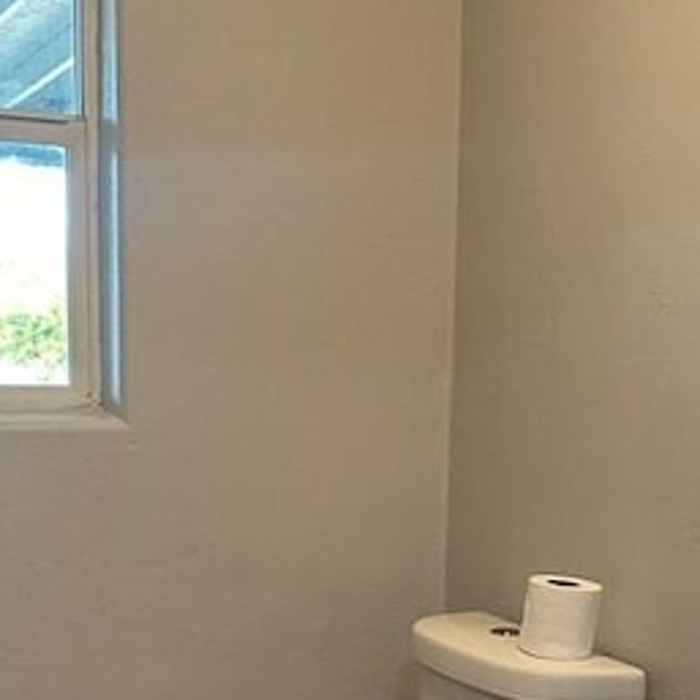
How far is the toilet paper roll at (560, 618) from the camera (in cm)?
236.1
